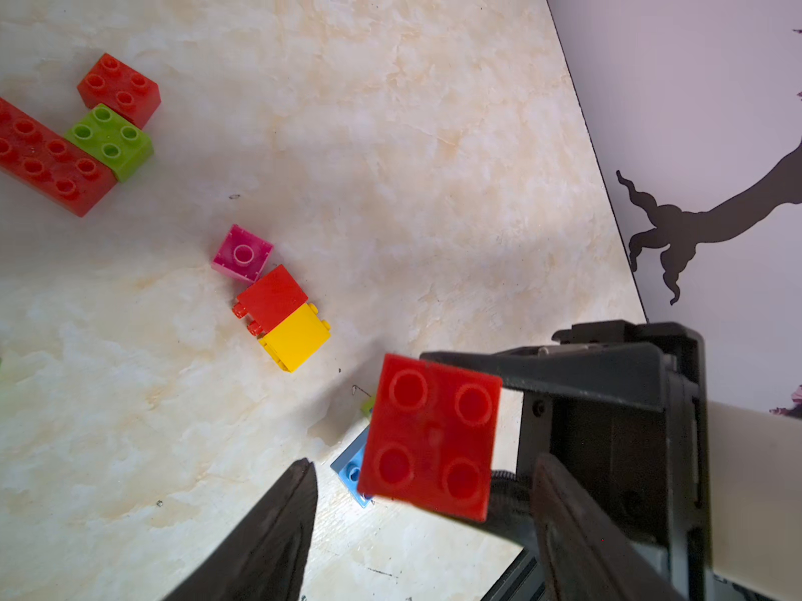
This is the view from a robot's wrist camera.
Q: Give me the in-plane correction for aiming the gripper at the red brick.
a. right 0.3 cm and down 2.0 cm
b. right 0.3 cm and up 2.0 cm
A: b. right 0.3 cm and up 2.0 cm
Q: How far is the red brick from me, looking through this camera?
a. 3.9 cm
b. 8.3 cm
c. 38.5 cm
d. 17.9 cm
A: b. 8.3 cm
